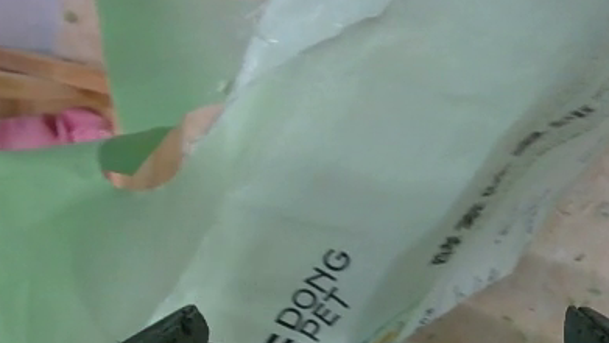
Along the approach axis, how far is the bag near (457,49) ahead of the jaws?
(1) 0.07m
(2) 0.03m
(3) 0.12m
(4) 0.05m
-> 4
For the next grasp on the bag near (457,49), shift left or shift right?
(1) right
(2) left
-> 1
